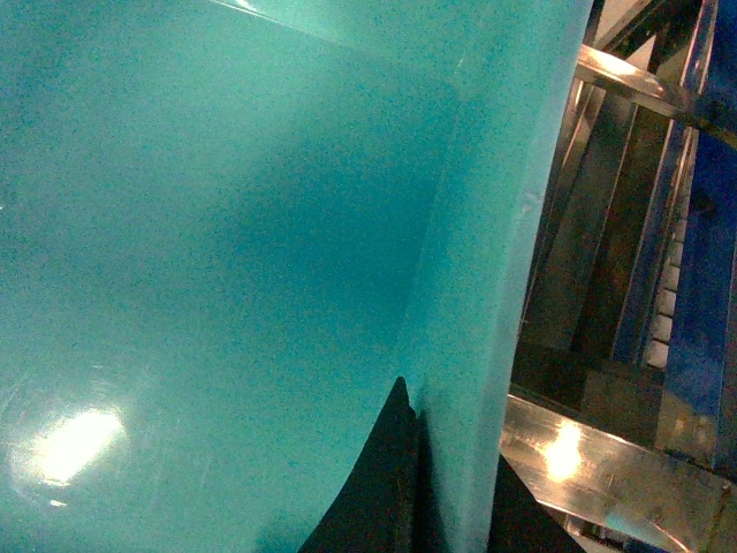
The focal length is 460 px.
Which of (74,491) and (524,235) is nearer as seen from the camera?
(524,235)

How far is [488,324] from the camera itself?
71 mm

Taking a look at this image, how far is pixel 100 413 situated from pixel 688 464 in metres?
0.240

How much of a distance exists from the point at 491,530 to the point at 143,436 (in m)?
0.131

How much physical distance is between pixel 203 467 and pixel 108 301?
0.223 ft

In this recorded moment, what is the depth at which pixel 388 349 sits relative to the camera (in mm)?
162

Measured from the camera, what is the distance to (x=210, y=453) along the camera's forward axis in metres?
0.152

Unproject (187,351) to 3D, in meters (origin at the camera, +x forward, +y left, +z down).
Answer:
(0.161, 0.067, 0.024)

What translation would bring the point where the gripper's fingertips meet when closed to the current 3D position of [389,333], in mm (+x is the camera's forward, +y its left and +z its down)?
(63, 5, -5)

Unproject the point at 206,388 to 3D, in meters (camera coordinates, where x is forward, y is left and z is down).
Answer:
(0.157, 0.059, 0.036)

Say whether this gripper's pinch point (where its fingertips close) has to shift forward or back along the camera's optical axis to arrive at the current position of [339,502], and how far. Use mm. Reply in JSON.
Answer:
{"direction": "back", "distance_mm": 35}

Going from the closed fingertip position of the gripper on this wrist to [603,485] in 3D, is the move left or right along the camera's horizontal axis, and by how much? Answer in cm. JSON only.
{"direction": "right", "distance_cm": 8.4}

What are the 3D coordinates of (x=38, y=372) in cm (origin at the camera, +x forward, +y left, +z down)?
(15.7, 11.6, 3.1)

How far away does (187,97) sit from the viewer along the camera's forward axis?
18.1cm

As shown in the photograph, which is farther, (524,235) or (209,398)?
(209,398)

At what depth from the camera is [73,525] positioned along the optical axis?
146 mm

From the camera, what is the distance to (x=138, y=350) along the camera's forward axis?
0.528 feet

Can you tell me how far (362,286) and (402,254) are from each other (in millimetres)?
19

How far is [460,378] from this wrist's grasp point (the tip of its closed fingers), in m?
0.024

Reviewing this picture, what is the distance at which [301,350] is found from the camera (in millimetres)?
162

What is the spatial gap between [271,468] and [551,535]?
111 millimetres

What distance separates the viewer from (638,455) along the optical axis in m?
0.201

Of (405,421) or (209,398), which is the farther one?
(209,398)

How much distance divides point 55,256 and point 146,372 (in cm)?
5.6

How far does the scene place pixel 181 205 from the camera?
0.173 meters
